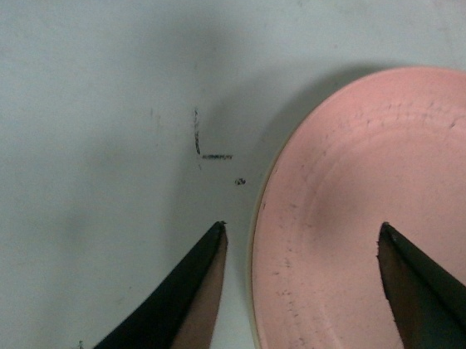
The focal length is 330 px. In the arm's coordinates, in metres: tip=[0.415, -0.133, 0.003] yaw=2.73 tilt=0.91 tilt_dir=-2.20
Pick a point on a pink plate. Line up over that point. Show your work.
Pink plate: at (421, 149)
Where the gripper would land: (251, 241)
Gap right in the image ≈ 0.111 m
Gap up in the image ≈ 0.061 m
Image right, in the arm's axes = (cos(yaw), sin(yaw)) = (cos(2.73), sin(2.73)) = (-0.916, 0.400)
Image up, in the arm's axes = (-sin(yaw), cos(yaw)) = (-0.400, -0.916)
Move = gap right * image right + gap up * image up = 0.111 * (-0.916, 0.400) + 0.061 * (-0.400, -0.916) = (-0.126, -0.011) m
Target = tip + move = (0.415, -0.133) + (-0.126, -0.011) = (0.289, -0.144) m
Distance to move = sqrt((-0.126)^2 + (-0.011)^2) = 0.126 m
Lined up before moving (within 0.02 m)? 0.126 >= 0.02, so no
